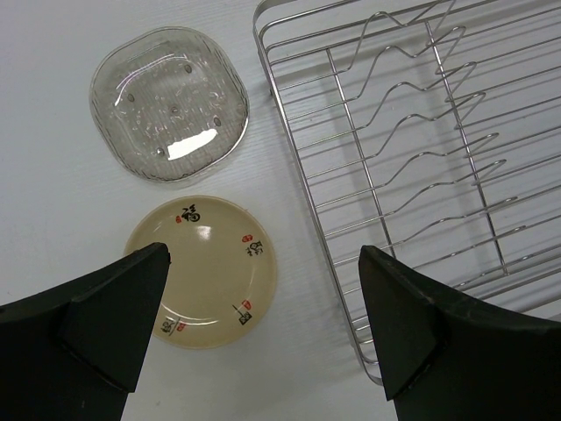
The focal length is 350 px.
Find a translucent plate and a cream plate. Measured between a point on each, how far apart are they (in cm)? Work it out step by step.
Translucent plate: pixel (169, 103), depth ≈ 34.9 cm
Cream plate: pixel (202, 267), depth ≈ 35.0 cm
Difference across the image ≈ 17.0 cm
Depth difference = 35.0 - 34.9 = 0.1 cm
Distance = √(difference across the image² + depth difference²) = √(17.0² + 0.1²) = 17.0 cm
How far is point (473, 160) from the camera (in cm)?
37.8
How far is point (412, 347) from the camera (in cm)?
9.1
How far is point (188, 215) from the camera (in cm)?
34.8
